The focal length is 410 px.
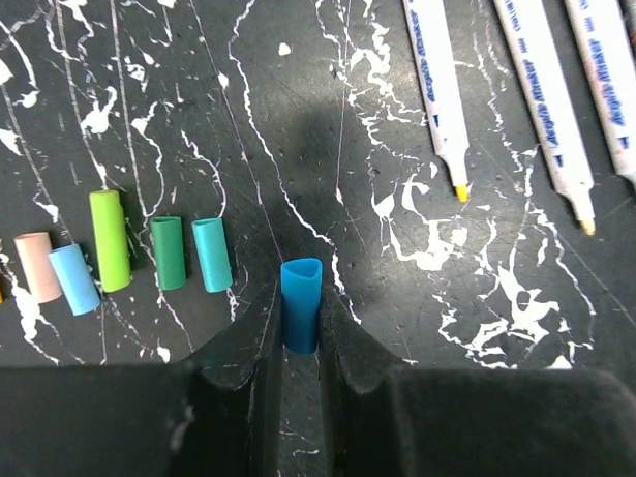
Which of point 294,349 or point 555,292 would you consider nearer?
point 294,349

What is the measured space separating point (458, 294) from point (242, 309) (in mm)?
96

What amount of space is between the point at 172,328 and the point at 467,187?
0.14 metres

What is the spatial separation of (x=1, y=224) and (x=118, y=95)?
0.08 m

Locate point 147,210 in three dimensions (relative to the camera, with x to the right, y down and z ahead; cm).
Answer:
(-7.4, -1.2, 17.4)

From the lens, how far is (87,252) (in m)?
0.18

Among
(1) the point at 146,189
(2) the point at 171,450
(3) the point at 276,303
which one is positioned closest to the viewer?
(2) the point at 171,450

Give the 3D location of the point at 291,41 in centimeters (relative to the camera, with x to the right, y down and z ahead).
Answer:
(-1.0, -7.5, 15.5)

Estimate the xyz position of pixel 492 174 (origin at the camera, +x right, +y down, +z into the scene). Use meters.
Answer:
(0.070, -0.026, 0.165)

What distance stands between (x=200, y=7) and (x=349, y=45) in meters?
0.06

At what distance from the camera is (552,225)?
16.9 cm

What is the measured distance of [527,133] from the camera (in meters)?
0.16

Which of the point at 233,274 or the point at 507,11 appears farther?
the point at 233,274

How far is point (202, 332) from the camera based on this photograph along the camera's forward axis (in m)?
0.19

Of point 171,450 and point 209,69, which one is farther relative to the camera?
point 209,69

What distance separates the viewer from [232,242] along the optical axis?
0.578ft

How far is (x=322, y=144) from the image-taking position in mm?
164

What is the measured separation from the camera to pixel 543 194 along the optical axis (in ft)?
0.55

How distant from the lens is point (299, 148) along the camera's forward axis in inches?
6.50

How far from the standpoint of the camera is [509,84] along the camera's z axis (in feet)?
0.51

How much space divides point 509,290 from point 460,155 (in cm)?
6.4

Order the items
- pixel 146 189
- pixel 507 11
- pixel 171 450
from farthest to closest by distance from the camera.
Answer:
pixel 146 189
pixel 507 11
pixel 171 450

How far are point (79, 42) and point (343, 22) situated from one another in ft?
0.34
